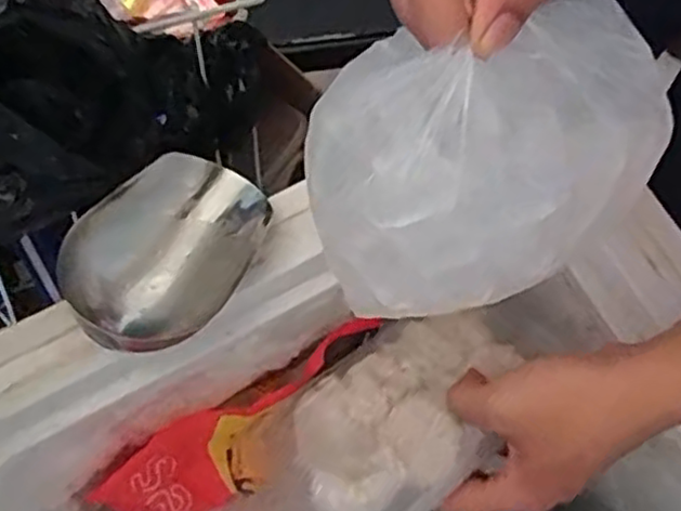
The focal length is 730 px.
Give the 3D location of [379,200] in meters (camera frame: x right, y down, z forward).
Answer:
(0.016, -0.022, 0.296)

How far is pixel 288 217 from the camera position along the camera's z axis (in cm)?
41.3

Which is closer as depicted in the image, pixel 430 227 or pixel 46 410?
pixel 430 227

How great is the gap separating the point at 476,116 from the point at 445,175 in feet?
0.08

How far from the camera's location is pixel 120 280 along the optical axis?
0.37 metres

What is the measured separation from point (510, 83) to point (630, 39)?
8.4cm

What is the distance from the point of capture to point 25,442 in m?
0.39

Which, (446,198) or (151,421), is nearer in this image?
(446,198)

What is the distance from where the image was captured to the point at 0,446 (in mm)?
386

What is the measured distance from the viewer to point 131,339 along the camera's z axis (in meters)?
0.36

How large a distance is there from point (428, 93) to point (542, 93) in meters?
0.04

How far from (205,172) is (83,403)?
5.60 inches

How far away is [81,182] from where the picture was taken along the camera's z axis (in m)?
0.36

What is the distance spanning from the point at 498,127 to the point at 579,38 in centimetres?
5.7

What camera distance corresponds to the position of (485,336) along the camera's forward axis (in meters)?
0.44

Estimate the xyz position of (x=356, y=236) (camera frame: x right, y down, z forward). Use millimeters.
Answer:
(7, -8, 313)

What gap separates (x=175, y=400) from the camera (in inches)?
17.01

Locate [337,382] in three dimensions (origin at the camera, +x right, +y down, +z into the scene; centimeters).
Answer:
(-0.2, 7.6, 43.4)

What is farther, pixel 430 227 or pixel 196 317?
pixel 196 317

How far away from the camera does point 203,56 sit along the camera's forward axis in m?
0.47

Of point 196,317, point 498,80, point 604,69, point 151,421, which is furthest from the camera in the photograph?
point 151,421

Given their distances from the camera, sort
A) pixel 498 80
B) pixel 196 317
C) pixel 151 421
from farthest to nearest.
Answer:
1. pixel 151 421
2. pixel 196 317
3. pixel 498 80
